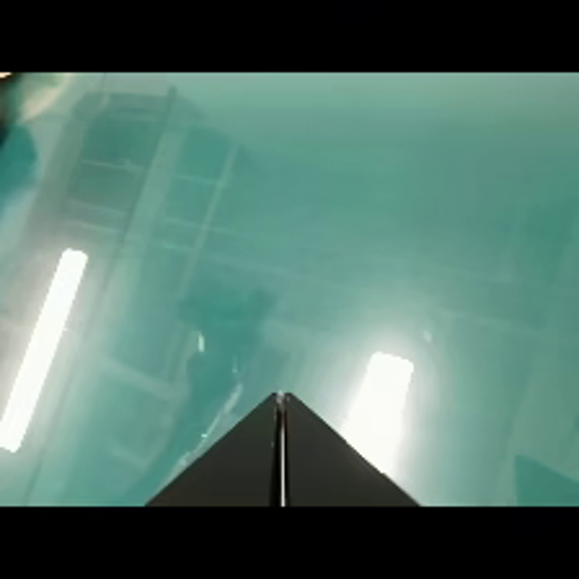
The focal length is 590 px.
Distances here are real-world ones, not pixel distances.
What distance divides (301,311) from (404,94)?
6.81 inches

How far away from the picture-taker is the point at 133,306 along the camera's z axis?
51.2 centimetres

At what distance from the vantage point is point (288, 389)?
42.3 cm

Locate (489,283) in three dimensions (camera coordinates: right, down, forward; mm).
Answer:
(149, -24, 370)

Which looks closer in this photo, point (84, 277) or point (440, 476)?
point (440, 476)

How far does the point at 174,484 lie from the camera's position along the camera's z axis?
11.2 cm

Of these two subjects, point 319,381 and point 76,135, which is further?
point 76,135

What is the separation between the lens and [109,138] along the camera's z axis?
1.883ft

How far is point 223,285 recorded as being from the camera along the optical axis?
18.50 inches

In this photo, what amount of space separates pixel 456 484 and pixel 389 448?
0.148 feet

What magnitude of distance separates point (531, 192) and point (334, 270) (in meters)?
0.134

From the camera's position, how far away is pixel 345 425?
15.64 inches

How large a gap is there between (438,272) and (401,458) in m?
0.123

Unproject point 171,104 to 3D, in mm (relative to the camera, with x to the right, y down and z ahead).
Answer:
(-73, -198, 541)

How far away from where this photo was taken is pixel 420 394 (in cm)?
37.7

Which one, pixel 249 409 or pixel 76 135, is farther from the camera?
pixel 76 135

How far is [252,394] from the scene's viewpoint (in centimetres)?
43.6

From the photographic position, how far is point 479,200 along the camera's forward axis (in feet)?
1.261

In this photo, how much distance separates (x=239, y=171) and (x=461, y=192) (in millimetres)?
181

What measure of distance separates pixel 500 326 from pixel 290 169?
200 millimetres

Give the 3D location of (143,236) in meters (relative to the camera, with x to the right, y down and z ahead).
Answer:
(-0.096, -0.076, 0.525)
